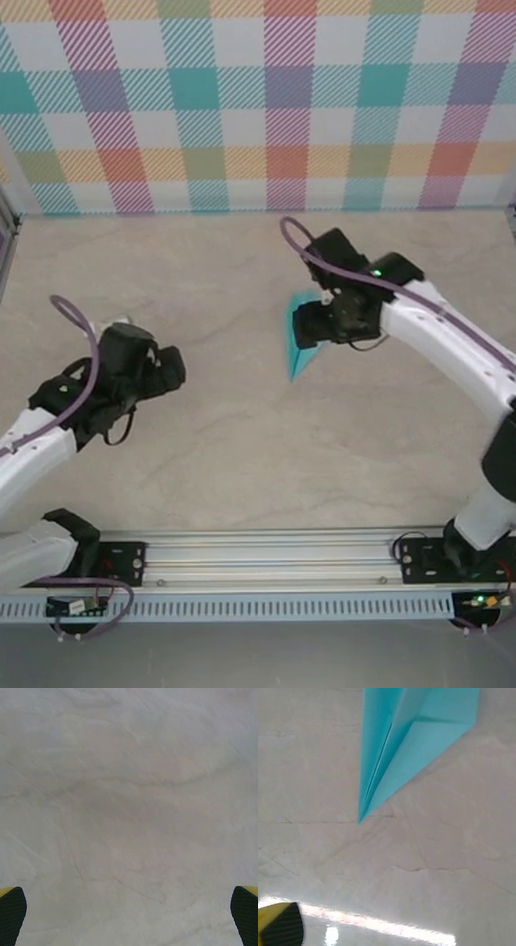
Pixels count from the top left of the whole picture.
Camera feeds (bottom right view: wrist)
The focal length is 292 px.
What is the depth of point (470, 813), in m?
0.26
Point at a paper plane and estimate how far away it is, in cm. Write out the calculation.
Position in the image: (416, 710)
Edges: (362, 722), (470, 727)
Apparent size = √((470 - 362)² + (727 - 722)²) = 108 px
Physical size ≈ 9.7 cm
Distance = focal length × physical size / apparent size = 292 × 9.7 / 108 = 26.2 cm
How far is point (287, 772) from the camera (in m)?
0.27
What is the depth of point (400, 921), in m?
0.27
